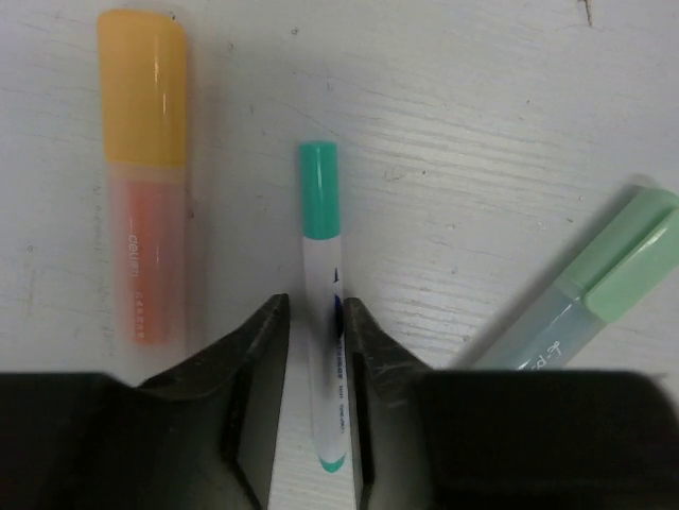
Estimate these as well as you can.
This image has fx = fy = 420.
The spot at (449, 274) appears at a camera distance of 147 millimeters.
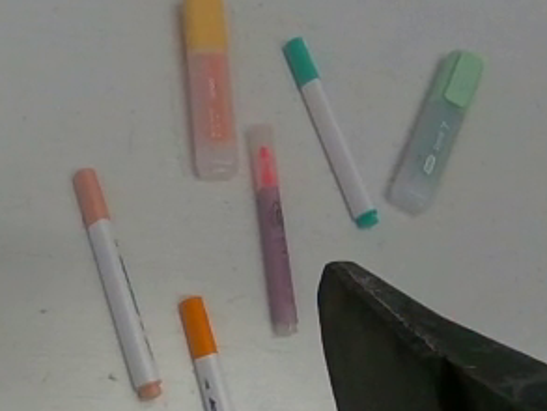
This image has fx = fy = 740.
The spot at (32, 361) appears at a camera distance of 343 millimeters.
